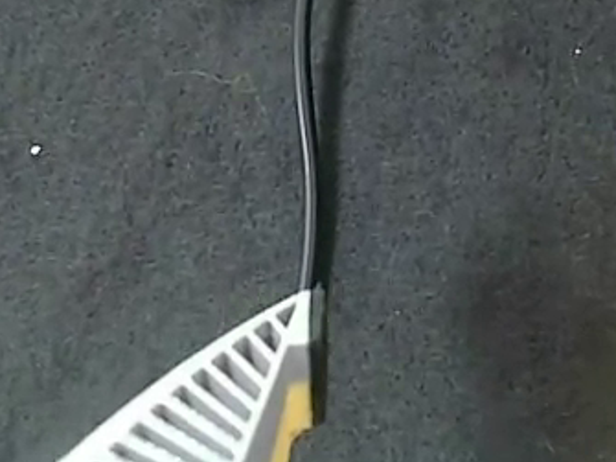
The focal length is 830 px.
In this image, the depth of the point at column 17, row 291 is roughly 0.195 m.
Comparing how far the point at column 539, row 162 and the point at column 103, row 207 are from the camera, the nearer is the point at column 539, row 162.
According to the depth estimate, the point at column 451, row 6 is 0.165 m from the camera.
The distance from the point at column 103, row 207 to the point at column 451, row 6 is 0.087 m.
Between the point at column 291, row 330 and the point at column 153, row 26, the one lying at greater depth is the point at column 153, row 26.
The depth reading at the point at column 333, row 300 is 0.169 m.
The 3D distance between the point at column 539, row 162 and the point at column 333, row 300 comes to 0.049 m.
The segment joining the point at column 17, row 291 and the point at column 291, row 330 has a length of 0.100 m.
